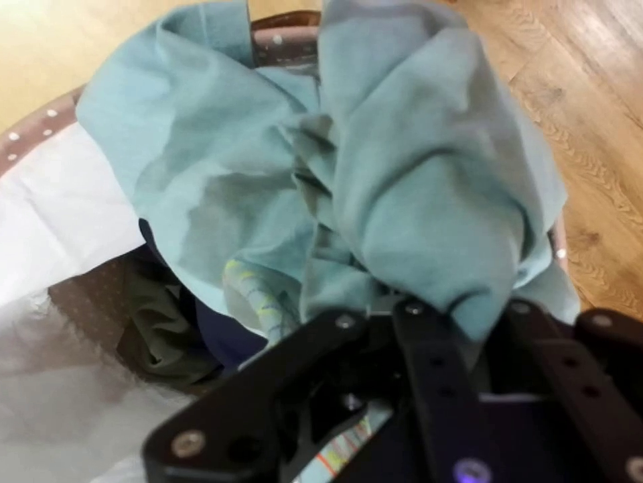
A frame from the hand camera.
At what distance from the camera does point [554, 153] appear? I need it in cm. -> 119.6 cm
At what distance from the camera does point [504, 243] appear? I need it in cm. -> 13.2 cm
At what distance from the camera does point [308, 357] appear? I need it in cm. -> 10.7 cm
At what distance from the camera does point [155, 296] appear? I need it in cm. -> 49.2 cm
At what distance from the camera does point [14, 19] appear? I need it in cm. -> 64.6 cm
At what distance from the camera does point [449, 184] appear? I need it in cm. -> 13.6 cm
